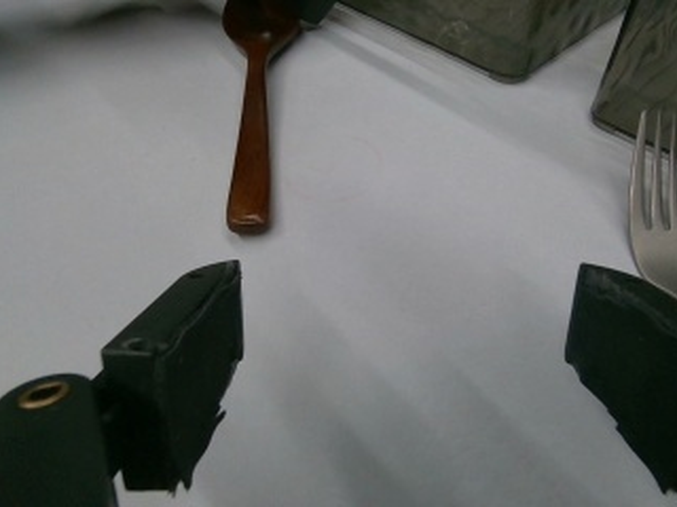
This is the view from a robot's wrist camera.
Find the depth of point column 151, row 429. Measure in centimetres.

Somewhere near 6.5 cm.

Next, the distance between the steel fork at pixel column 665, row 212 and point column 34, row 208. Measure in centimetres.

23.8 cm

How far does the steel fork at pixel column 665, row 212 lie from the point of view of this shot, in centimetres?

The steel fork at pixel column 665, row 212 sits about 15.3 cm away.

Which object, point column 631, row 70 or point column 166, row 366, has more distance to the camera?

Looks like point column 631, row 70.

What depth would a depth sensor at the camera report for point column 34, row 208, in centimetres?

About 18.9 cm.

Roughly how far is point column 290, row 400 from point column 166, row 366 in the actual scene, in centimetres?

Best guess: 7.1 cm.

Let me know whether point column 290, row 400 is farther from the camera than 30 cm.

Nope

In this picture, how far from the camera is point column 149, row 146, in centimetres?

Point column 149, row 146 sits about 20.6 cm away.

